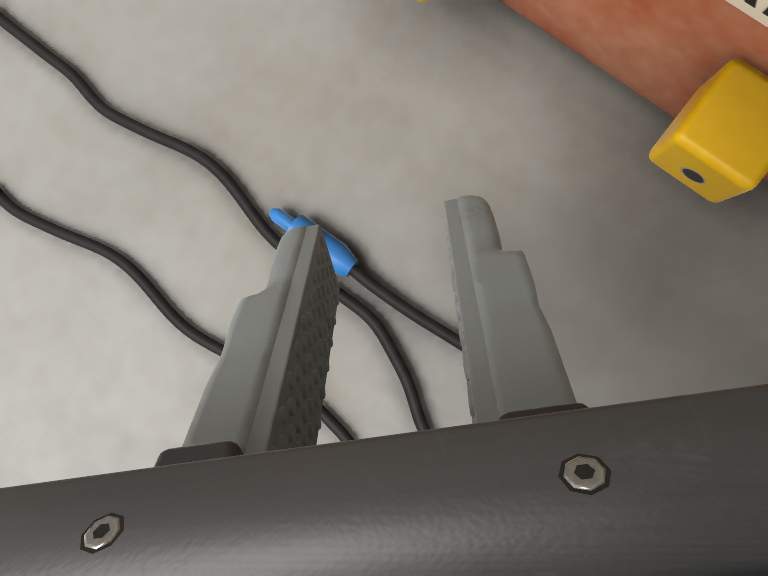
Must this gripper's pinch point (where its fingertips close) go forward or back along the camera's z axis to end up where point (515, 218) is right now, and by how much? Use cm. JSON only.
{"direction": "forward", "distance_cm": 9.0}

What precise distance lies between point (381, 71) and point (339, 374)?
12.8cm

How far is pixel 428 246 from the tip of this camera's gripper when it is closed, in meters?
0.097

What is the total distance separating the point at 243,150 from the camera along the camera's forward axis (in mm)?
258

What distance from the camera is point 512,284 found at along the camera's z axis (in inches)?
4.26

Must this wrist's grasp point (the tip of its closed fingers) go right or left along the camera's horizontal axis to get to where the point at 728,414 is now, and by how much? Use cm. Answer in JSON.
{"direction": "right", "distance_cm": 3.3}

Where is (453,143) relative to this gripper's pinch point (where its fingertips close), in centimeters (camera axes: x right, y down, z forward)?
(2.7, -4.9, 9.4)

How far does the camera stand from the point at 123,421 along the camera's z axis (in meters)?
0.264

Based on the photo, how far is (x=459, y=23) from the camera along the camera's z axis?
0.247m

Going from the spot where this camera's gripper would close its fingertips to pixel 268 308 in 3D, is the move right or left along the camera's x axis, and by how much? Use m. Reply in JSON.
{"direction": "left", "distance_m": 0.024}

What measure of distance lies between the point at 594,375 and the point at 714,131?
4.07 inches

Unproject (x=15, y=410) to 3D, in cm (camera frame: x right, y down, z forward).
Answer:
(-16.6, 5.5, 27.1)

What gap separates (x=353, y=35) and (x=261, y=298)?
6.69 inches

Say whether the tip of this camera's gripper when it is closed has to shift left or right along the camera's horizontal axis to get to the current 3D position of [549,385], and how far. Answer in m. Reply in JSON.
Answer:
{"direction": "right", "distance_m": 0.022}

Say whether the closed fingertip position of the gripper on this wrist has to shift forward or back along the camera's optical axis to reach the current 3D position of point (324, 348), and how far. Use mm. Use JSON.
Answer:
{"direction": "back", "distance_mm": 22}

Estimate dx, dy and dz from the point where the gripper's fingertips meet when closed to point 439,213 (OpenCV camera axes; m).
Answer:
(0.021, -0.020, 0.095)

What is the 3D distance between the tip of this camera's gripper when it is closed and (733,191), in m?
0.108

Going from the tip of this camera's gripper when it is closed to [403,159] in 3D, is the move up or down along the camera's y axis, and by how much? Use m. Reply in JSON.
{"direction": "up", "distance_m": 0.043}

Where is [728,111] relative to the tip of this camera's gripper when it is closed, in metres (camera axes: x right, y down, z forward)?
(0.098, -0.040, 0.020)

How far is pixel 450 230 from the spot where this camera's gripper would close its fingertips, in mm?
25
